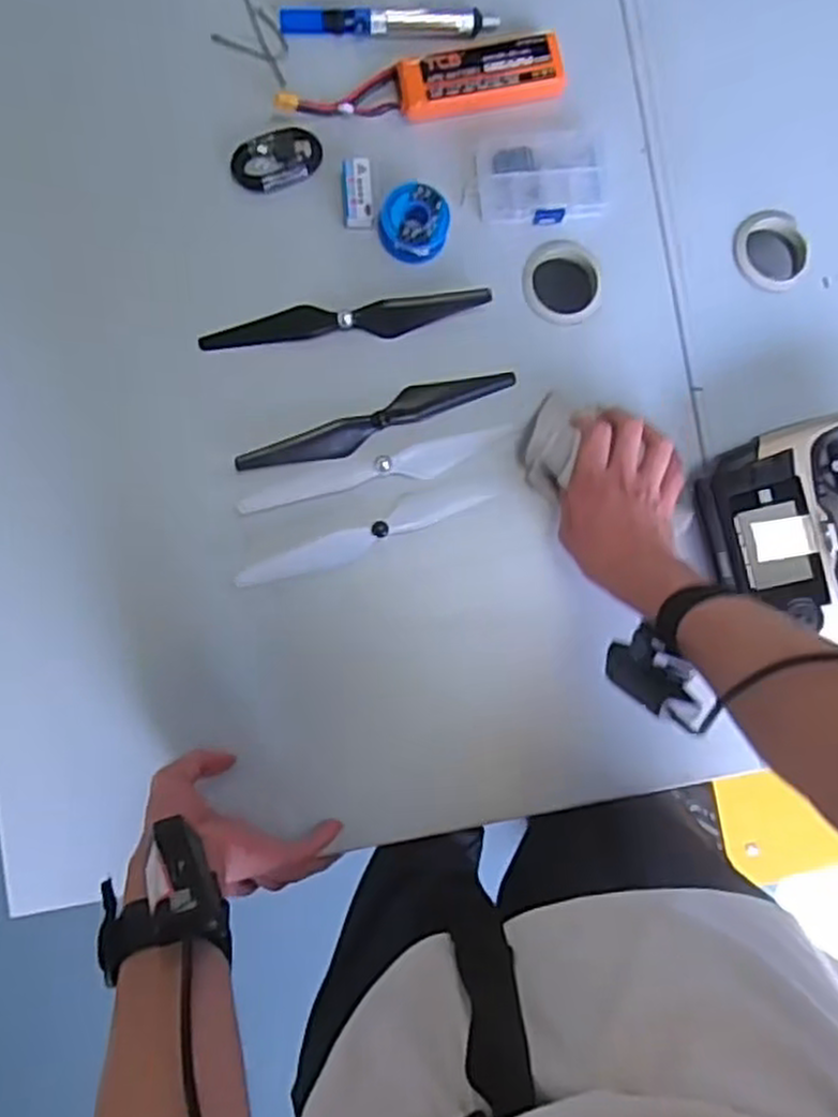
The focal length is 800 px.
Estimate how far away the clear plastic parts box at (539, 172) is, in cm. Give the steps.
Edges: (476, 178), (604, 178)
Actual size ≈ 10.8 cm
Apparent size = 604 − 476 = 128 px
Distance from the camera = focal length × actual size ÷ apparent size = 800 × 10.8 ÷ 128 = 67.5 cm
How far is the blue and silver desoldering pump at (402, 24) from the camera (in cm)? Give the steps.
Edges: (278, 22), (499, 24)
Actual size ≈ 18.2 cm
Apparent size = √((499 − 278)² + (24 − 22)²) = 221 px
Distance from the camera = focal length × actual size ÷ apparent size = 800 × 18.2 ÷ 221 = 65.9 cm
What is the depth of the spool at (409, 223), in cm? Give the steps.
Edges: (413, 181), (413, 264)
Actual size ≈ 6.7 cm
Apparent size = 264 − 181 = 83 px
Distance from the camera = focal length × actual size ÷ apparent size = 800 × 6.7 ÷ 83 = 64.6 cm
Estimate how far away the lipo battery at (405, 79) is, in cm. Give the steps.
Edges: (278, 109), (562, 55)
Actual size ≈ 23.7 cm
Apparent size = √((562 − 278)² + (109 − 55)²) = 289 px
Distance from the camera = focal length × actual size ÷ apparent size = 800 × 23.7 ÷ 289 = 65.6 cm
